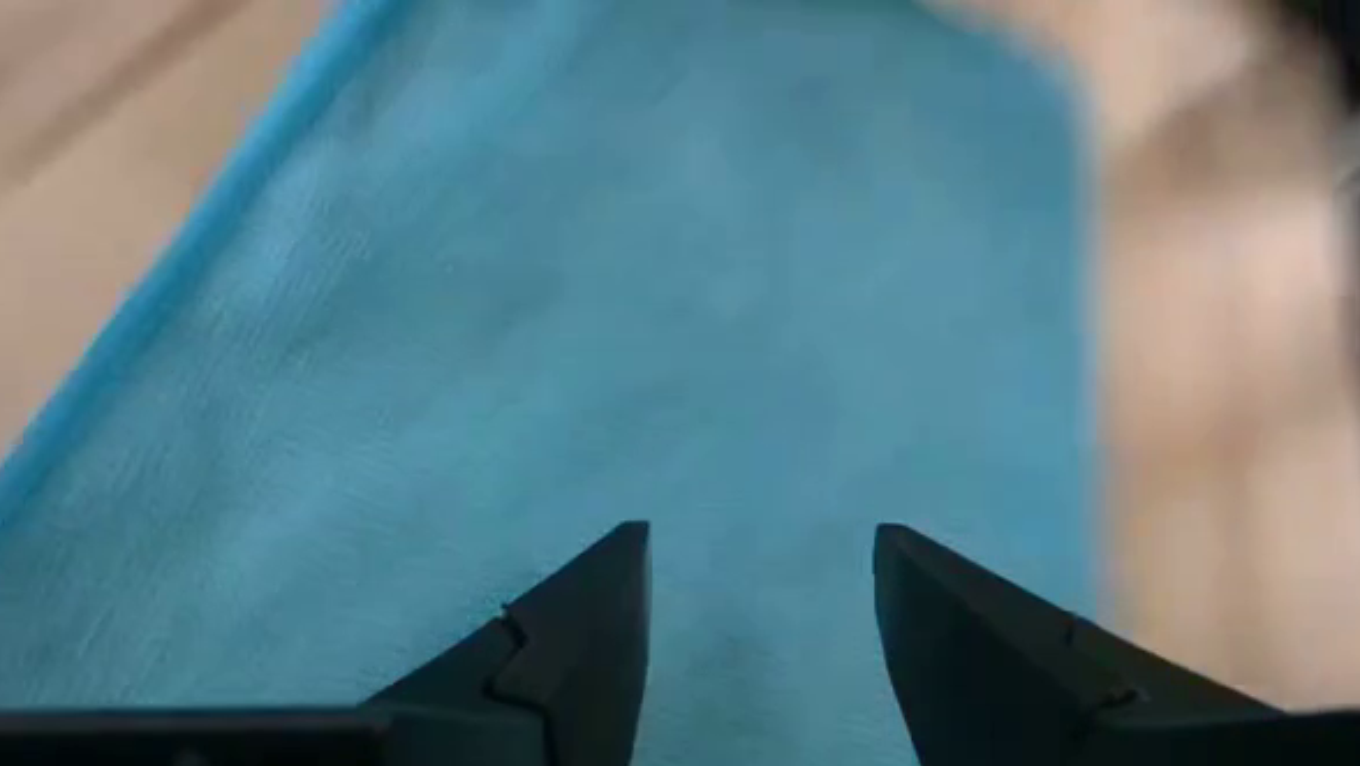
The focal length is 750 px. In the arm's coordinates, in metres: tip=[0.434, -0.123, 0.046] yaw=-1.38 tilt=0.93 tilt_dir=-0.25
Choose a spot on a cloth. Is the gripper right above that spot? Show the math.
Cloth: pixel (621, 262)
Going straight down, the gripper lands at: (659, 601)
Gap right in the picture ≈ -0.013 m
Gap up in the picture ≈ 0.070 m
Picture right, in the arm's axes = (cos(yaw), sin(yaw)) = (cos(-1.38), sin(-1.38)) = (0.190, -0.982)
Picture up, in the arm's axes = (-sin(yaw), cos(yaw)) = (0.982, 0.190)
Move = gap right × picture right + gap up × picture up = -0.013 × (0.190, -0.982) + 0.070 × (0.982, 0.190) = (0.066, 0.026) m
Target = tip + move = (0.434, -0.123) + (0.066, 0.026) = (0.500, -0.097) m
Length of the move = √(0.066² + 0.026²) = 0.071 m
Lined up (within 0.02 m)? 0.071 ≥ 0.02, so no
